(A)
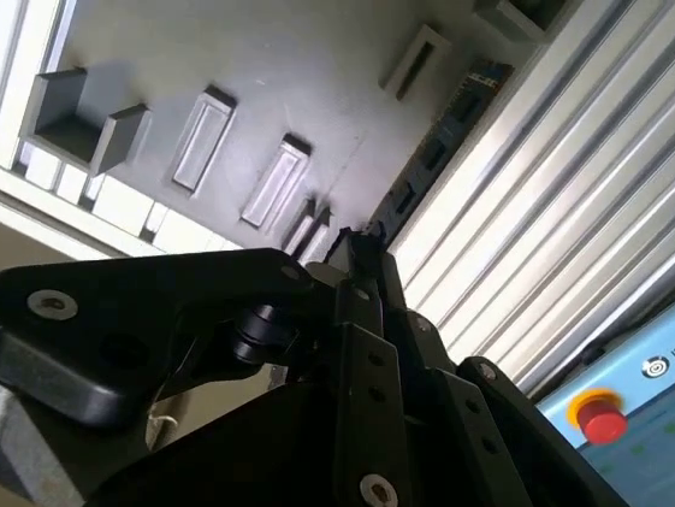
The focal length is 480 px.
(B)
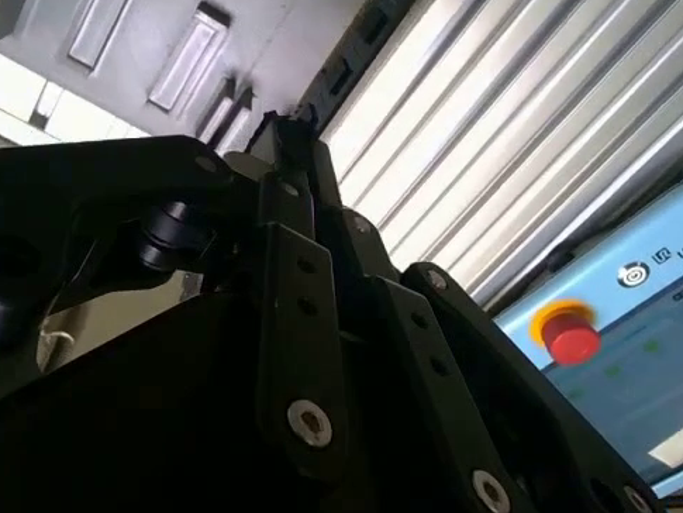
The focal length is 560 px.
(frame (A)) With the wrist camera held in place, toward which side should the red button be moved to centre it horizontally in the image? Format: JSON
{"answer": "left"}
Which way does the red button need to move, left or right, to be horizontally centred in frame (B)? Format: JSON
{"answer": "left"}
